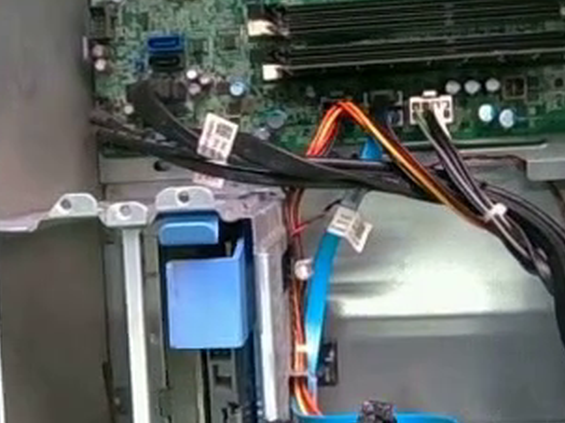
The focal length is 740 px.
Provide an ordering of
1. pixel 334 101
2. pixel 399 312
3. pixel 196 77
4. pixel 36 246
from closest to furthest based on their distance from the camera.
1. pixel 36 246
2. pixel 334 101
3. pixel 196 77
4. pixel 399 312

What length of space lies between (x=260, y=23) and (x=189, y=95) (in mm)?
51

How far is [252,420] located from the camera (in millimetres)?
232

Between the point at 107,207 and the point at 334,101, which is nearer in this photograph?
the point at 107,207

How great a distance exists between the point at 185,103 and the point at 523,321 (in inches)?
7.71

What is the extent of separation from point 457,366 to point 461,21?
6.58 inches

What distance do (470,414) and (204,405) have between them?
0.620 ft

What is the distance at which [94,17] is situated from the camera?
34.8 centimetres

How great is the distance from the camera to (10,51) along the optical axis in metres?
0.275

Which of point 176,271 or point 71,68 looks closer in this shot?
point 176,271

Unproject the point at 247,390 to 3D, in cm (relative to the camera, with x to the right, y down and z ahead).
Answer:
(-1.1, 5.5, 23.0)

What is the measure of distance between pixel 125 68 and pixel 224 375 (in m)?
0.185

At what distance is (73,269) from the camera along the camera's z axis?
0.338m

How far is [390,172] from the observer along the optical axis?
0.302m

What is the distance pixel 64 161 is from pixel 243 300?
139mm

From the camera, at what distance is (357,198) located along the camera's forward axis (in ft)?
1.025

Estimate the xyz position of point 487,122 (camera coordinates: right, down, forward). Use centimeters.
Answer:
(9.5, -4.2, 33.9)

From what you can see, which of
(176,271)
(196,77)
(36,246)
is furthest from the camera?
(196,77)

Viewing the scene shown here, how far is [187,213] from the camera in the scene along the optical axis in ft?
0.719

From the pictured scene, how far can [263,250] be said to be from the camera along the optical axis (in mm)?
238

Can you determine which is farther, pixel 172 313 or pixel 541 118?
pixel 541 118

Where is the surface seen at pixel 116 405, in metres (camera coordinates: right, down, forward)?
(-0.084, 0.098, 0.380)

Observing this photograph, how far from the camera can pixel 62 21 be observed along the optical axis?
325 millimetres
